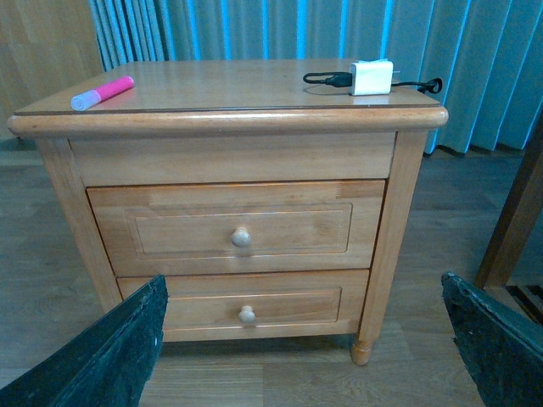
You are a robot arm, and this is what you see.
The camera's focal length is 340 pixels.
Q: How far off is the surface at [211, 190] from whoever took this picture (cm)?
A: 42.0
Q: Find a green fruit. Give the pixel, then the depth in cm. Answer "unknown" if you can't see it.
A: unknown
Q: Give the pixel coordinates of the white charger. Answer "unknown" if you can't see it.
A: [372, 76]
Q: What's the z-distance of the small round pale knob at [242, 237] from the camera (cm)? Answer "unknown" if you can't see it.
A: 44.5
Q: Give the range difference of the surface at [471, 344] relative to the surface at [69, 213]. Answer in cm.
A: -34.0
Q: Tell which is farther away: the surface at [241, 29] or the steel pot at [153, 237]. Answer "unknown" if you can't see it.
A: unknown
